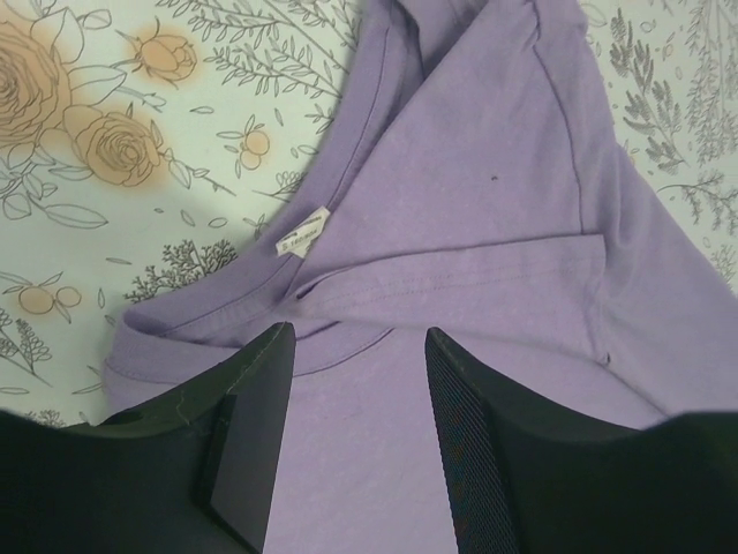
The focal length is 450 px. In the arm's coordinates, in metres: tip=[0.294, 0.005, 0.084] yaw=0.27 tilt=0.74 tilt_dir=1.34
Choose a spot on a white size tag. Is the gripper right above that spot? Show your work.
White size tag: at (298, 242)
Spot straight below the gripper: (305, 293)
Offset right in the picture ≈ -0.003 m
Offset up in the picture ≈ 0.023 m
Picture right, in the arm's axes = (cos(yaw), sin(yaw)) = (cos(0.27), sin(0.27)) = (0.964, 0.267)
Picture up, in the arm's axes = (-sin(yaw), cos(yaw)) = (-0.267, 0.964)
Move = offset right · picture right + offset up · picture up = -0.003 · (0.964, 0.267) + 0.023 · (-0.267, 0.964) = (-0.009, 0.021) m
Target = tip + move = (0.294, 0.005) + (-0.009, 0.021) = (0.285, 0.026) m
Distance to move = √((-0.009)² + 0.021²) = 0.023 m
Lined up (within 0.02 m)? 0.023 ≥ 0.02, so no
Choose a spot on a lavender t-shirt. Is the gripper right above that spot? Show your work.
Lavender t-shirt: at (496, 219)
Spot straight below the gripper: (305, 293)
Offset right in the picture ≈ 0.110 m
Offset up in the picture ≈ 0.028 m
Picture right, in the arm's axes = (cos(yaw), sin(yaw)) = (cos(0.27), sin(0.27)) = (0.964, 0.267)
Picture up, in the arm's axes = (-sin(yaw), cos(yaw)) = (-0.267, 0.964)
Move = offset right · picture right + offset up · picture up = 0.110 · (0.964, 0.267) + 0.028 · (-0.267, 0.964) = (0.099, 0.056) m
Target = tip + move = (0.294, 0.005) + (0.099, 0.056) = (0.393, 0.061) m
Distance to move = √(0.099² + 0.056²) = 0.114 m
Lined up (within 0.02 m)? 0.114 ≥ 0.02, so no
